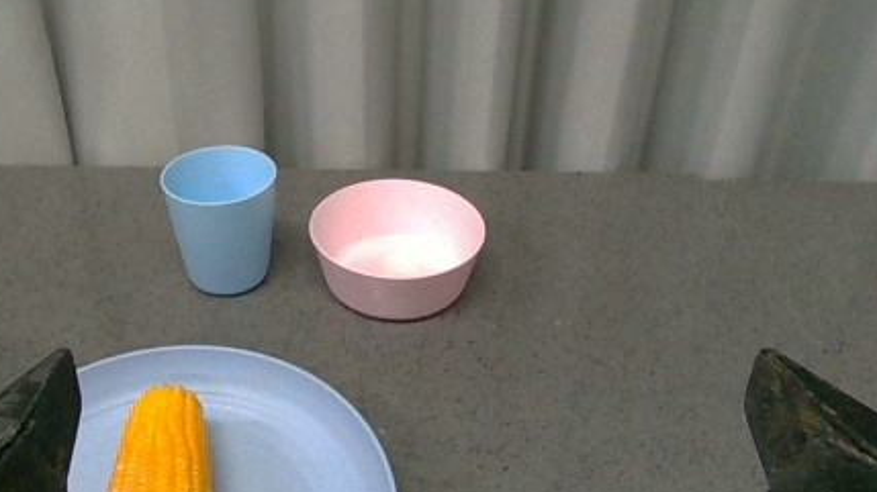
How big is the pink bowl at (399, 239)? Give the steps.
Actual span ~ 11.3 cm
Edges: (317, 250), (479, 250)
Span in pixels = 479 - 317 = 162 px
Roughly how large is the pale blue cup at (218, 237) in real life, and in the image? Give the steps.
Actual span ~ 10.5 cm
Edges: (218, 148), (218, 294)
Span in pixels = 294 - 148 = 146 px
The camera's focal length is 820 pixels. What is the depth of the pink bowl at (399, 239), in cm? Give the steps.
Depth = focal length * actual span / span in pixels = 820 * 11.3 / 162 = 57.2 cm
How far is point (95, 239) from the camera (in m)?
0.627
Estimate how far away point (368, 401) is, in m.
0.478
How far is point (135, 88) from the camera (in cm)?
69.4
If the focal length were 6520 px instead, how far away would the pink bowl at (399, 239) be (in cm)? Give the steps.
Depth = focal length * actual span / span in pixels = 6520 * 11.3 / 162 = 454.8 cm
